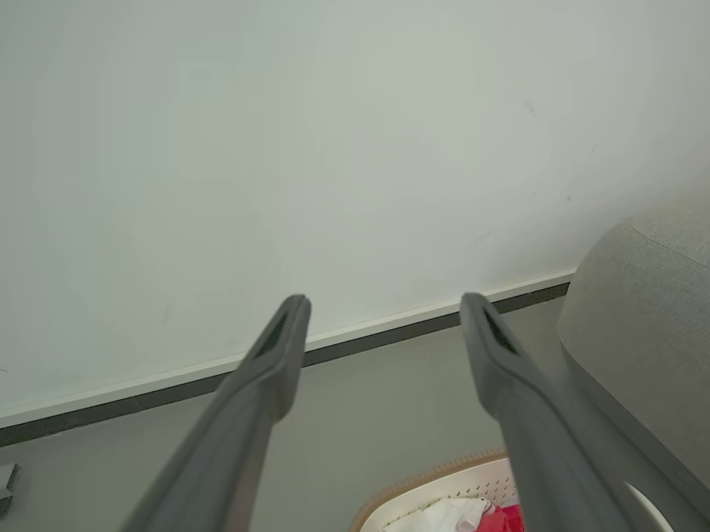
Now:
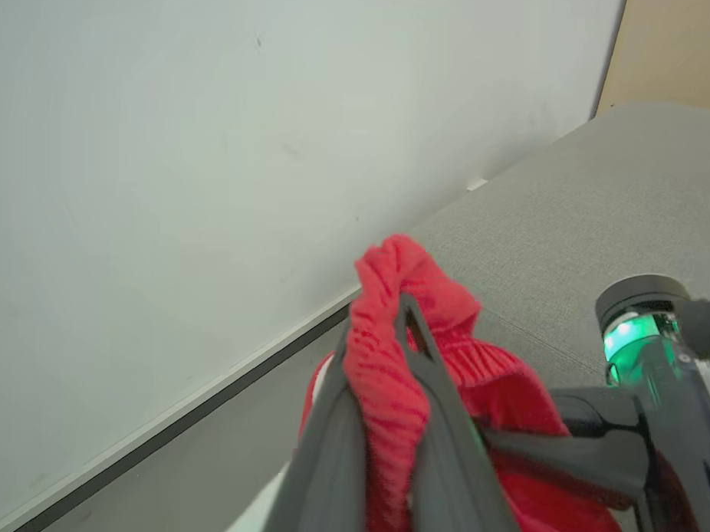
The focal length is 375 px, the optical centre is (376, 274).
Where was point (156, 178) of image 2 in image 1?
[408, 96]
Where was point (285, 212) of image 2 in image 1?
[502, 167]
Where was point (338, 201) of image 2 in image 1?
[555, 171]
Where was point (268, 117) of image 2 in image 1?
[520, 62]
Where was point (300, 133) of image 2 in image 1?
[543, 86]
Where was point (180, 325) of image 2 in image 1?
[378, 248]
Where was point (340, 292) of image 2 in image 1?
[523, 274]
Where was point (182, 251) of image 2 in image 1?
[404, 175]
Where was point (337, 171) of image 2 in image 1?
[565, 138]
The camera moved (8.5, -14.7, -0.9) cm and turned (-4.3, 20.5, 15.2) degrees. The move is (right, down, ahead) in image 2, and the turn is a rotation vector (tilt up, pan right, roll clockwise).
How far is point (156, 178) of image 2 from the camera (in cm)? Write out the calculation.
In image 1: (408, 96)
Lens distortion: small
Without the rotation = (408, 96) rotated by (4.3, -20.5, -15.2) degrees = (213, 65)
Shift in y = 65 − 178 = -113 px
Pixels from centre = 65 − 274 = -209 px
Depth = (focal length × move down − pixels from centre × move ahead) ÷ shift = (375 × (-14.7) − (-209) × (-0.9)) ÷ (-113) = (-5512.5 − 188.1) ÷ (-113) = -5700.6 ÷ (-113) = 50.4 cm
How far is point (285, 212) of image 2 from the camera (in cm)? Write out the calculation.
In image 1: (502, 167)
Lens distortion: small
Without the rotation = (502, 167) rotated by (4.3, -20.5, -15.2) degrees = (331, 129)
Shift in y = 129 − 212 = -83 px
Pixels from centre = 129 − 274 = -145 px
Depth = (focal length × move down − pixels from centre × move ahead) ÷ shift = (375 × (-14.7) − (-145) × (-0.9)) ÷ (-83) = (-5512.5 − 130.5) ÷ (-83) = -5643 ÷ (-83) = 68.0 cm
